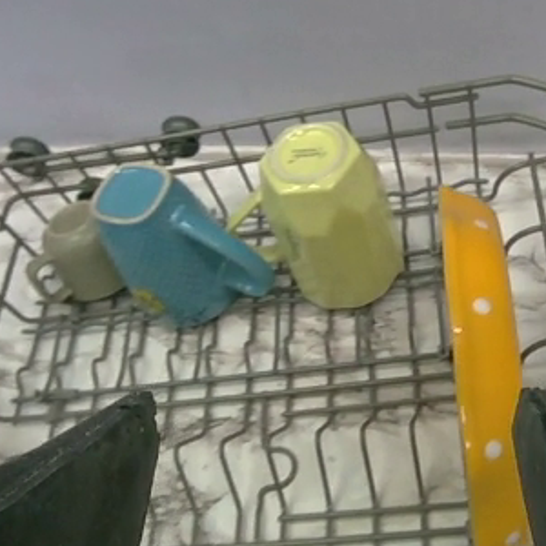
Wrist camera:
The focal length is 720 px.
Which direction, left or right as seen in the image, should the blue mug at 186,270 be nudged to get it closer to the yellow mug at 319,193?
Right
Which is horizontally closer to the image's right edge, the yellow mug at 319,193 or the blue mug at 186,270?
The yellow mug
